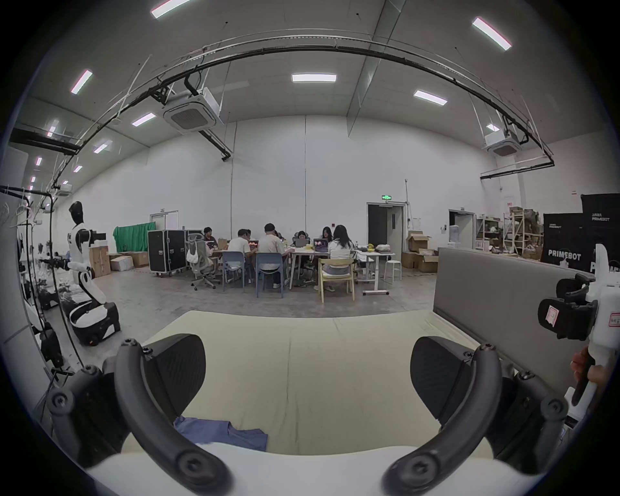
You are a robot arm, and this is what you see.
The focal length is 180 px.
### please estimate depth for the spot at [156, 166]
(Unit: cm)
545.4 cm

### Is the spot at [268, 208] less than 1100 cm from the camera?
yes

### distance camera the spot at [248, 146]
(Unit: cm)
559.1 cm

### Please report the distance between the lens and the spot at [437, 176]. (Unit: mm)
5775 mm

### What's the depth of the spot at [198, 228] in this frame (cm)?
582.3 cm

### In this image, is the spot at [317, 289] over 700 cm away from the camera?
no

